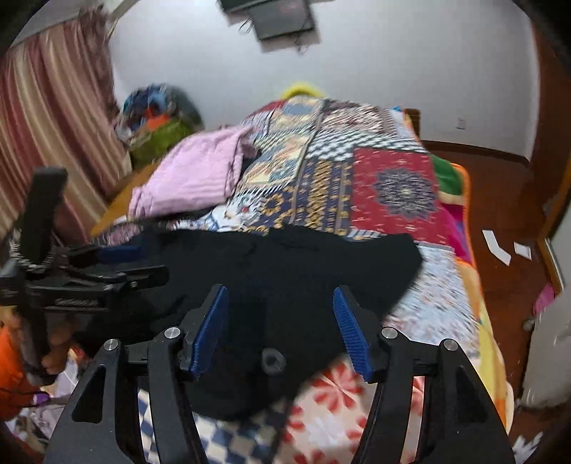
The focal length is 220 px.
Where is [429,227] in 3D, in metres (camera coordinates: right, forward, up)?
(0.221, 0.272, 0.014)

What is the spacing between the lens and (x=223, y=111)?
1574 mm

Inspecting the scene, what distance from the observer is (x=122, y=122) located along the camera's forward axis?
141.8 centimetres

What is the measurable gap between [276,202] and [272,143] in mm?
343

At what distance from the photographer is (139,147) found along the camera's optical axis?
1.455 meters

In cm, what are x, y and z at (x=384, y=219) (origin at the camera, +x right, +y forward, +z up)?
(15.2, 29.3, 2.6)

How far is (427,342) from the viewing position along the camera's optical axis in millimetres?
155

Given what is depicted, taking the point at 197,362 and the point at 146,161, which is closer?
the point at 197,362

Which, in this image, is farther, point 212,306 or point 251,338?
point 251,338

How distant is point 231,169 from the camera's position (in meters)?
0.423

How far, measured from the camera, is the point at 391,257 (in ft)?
0.694

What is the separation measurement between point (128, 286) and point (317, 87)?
5.369 feet

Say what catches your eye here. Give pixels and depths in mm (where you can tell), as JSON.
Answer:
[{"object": "wooden floor", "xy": [506, 214]}, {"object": "dark button", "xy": [272, 361], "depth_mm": 152}, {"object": "pants", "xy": [292, 264], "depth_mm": 206}]

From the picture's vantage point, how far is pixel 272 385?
5.53 inches

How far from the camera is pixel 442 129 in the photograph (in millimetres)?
1192

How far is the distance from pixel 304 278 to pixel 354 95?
5.165ft

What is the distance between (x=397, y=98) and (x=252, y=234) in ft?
5.246

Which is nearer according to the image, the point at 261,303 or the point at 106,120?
the point at 261,303
